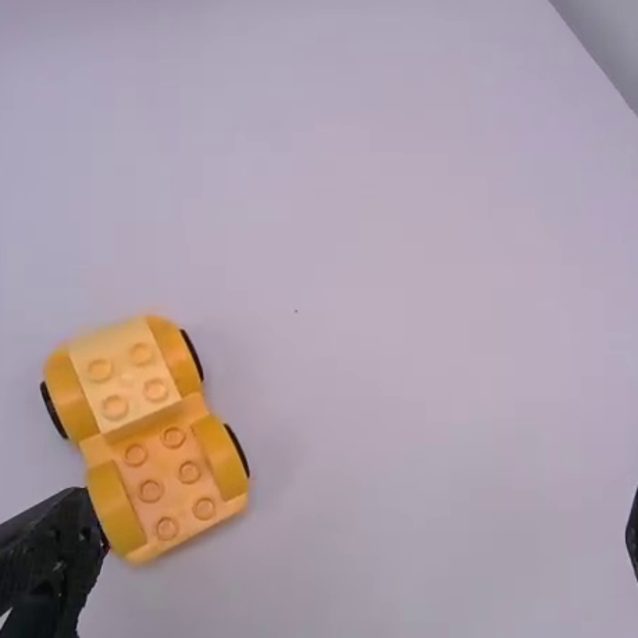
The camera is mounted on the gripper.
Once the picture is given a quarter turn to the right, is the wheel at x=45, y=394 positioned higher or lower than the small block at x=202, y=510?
Higher.

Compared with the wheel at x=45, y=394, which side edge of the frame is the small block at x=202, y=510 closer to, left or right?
Right.

